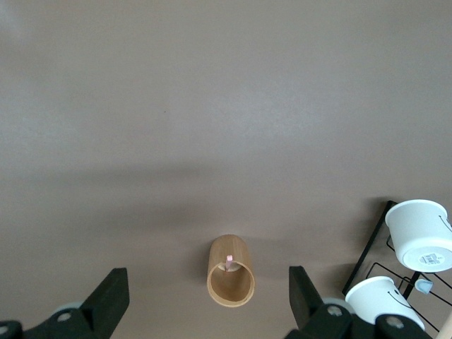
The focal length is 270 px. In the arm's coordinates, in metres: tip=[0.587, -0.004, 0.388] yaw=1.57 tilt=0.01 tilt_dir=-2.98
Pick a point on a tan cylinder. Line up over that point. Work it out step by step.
Tan cylinder: at (231, 284)
Going straight down, the gripper lands at: (220, 179)
Error right in the image ≈ 0.017 m
Error up in the image ≈ -0.189 m
Image right, in the arm's axes = (cos(yaw), sin(yaw)) = (cos(1.57), sin(1.57)) = (0.001, 1.000)
Image up, in the arm's axes = (-sin(yaw), cos(yaw)) = (-1.000, 0.001)
Move = error right × image right + error up × image up = 0.017 × (0.001, 1.000) + (-0.189) × (-1.000, 0.001) = (0.189, 0.017) m
Target = tip + move = (0.587, -0.004) + (0.189, 0.017) = (0.776, 0.013) m
Distance to move = √(0.189² + 0.017²) = 0.190 m
Lined up before moving (within 0.02 m)? 0.190 ≥ 0.02, so no
